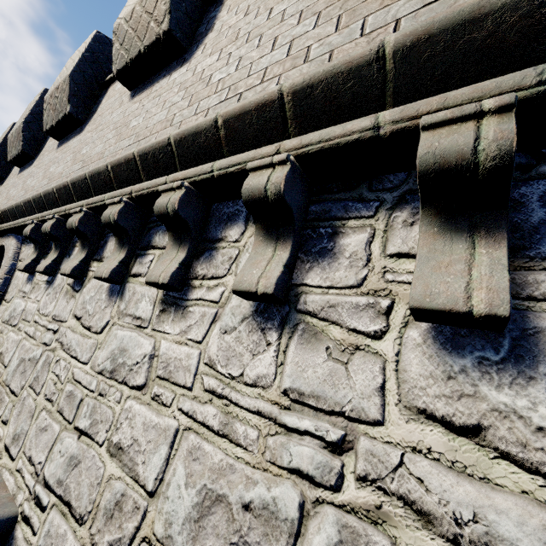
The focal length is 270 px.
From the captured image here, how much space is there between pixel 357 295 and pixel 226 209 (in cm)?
138

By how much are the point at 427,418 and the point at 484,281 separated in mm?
571

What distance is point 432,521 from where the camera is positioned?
0.96 m

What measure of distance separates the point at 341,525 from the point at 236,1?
14.6ft

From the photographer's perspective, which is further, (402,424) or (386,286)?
(386,286)

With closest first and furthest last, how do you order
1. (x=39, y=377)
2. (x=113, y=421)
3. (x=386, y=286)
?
(x=386, y=286), (x=113, y=421), (x=39, y=377)

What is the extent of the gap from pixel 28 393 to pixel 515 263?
438 cm

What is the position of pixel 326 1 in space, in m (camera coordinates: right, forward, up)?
(0.38, 1.95, 1.94)

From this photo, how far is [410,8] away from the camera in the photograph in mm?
1442

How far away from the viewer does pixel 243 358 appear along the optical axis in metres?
1.65

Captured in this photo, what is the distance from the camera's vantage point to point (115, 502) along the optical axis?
1773 millimetres

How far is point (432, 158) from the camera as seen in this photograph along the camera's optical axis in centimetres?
112

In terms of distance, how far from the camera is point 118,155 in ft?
10.6

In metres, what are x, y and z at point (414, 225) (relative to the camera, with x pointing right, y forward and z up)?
(0.72, 1.39, 0.24)

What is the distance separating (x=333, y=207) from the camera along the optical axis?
1.70 meters

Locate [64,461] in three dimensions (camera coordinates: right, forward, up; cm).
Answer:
(-170, 222, -153)

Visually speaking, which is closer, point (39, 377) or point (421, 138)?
point (421, 138)

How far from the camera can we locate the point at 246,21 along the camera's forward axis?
2.62 metres

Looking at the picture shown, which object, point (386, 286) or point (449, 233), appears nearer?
point (449, 233)

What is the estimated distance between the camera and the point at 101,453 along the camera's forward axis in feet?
6.63

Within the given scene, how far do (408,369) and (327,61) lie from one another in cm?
180

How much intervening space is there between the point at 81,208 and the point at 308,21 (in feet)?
10.2

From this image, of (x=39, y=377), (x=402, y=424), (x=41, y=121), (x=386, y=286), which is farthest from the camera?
(x=41, y=121)
